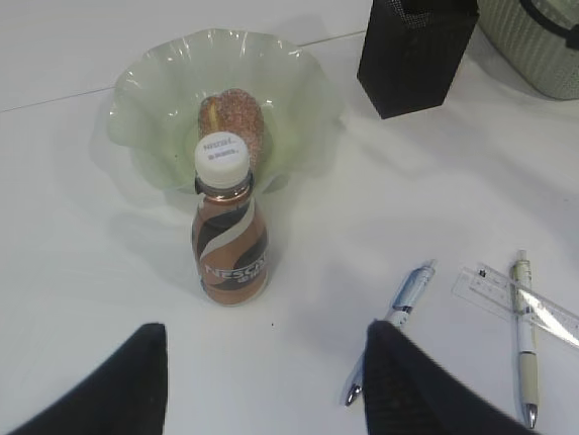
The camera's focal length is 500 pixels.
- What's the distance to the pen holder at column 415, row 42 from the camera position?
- 17.6 in
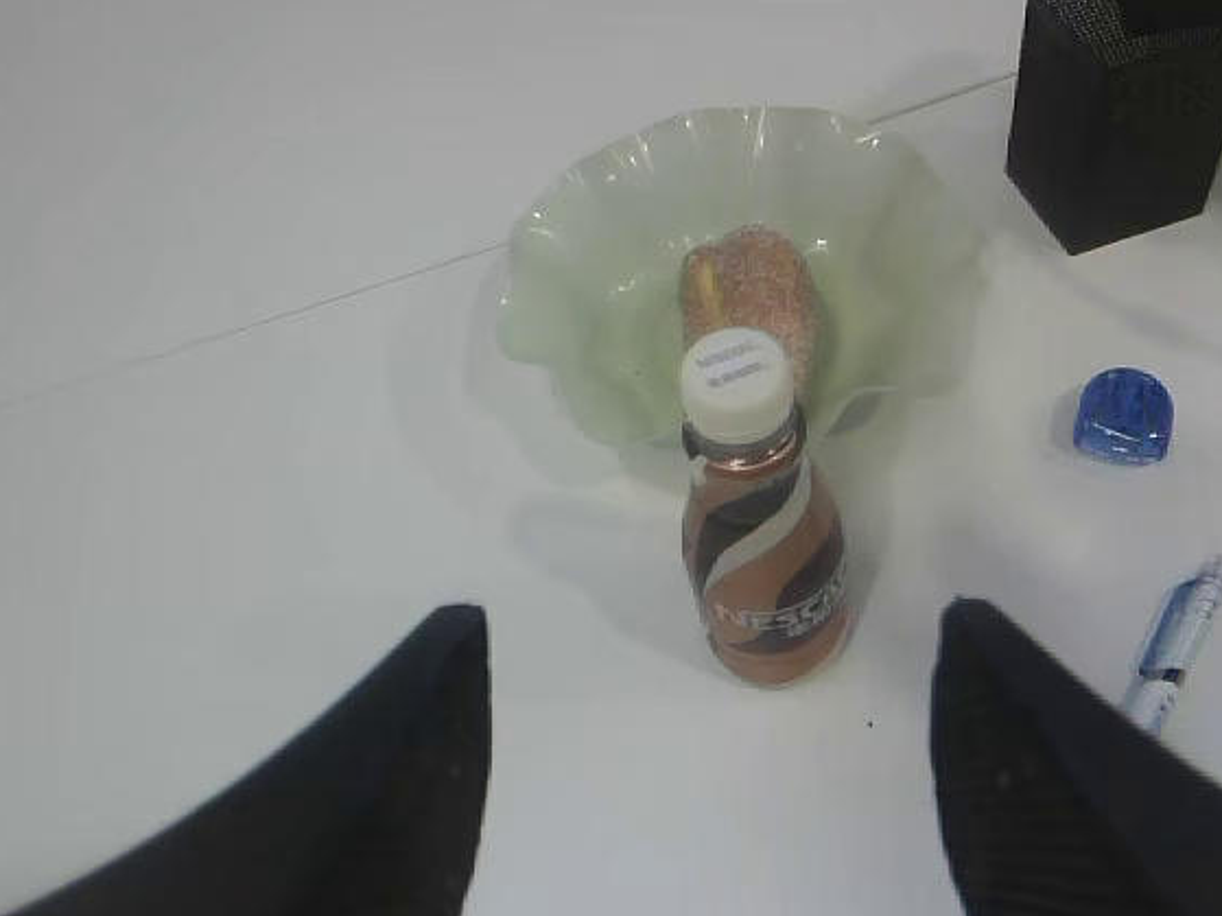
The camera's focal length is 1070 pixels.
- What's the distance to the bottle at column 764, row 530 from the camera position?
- 13.1 in
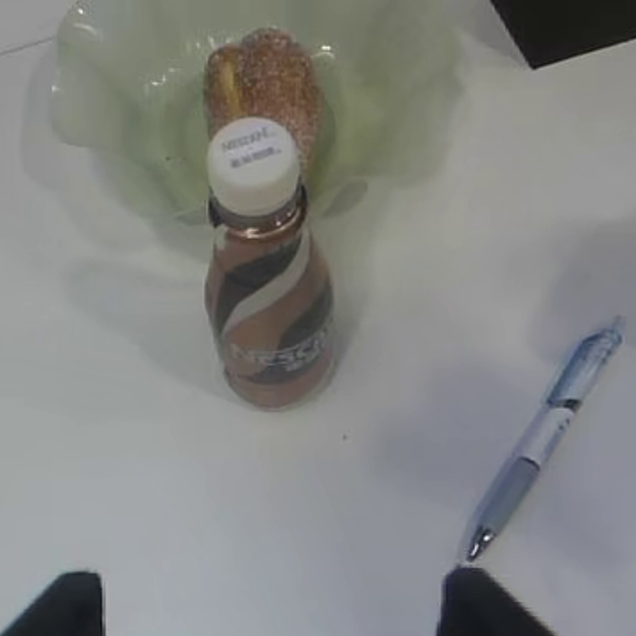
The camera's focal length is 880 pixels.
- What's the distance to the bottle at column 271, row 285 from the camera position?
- 13.7 in
